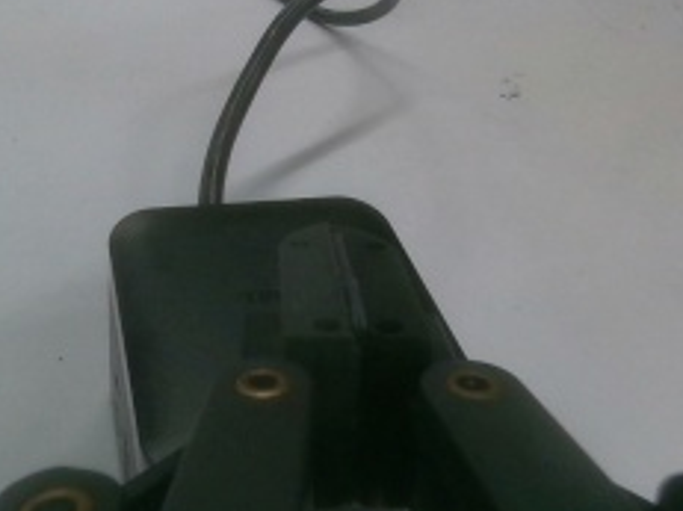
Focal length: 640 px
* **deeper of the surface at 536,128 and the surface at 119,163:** surface at 536,128
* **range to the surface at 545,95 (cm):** 32.1
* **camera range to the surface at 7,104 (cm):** 22.3
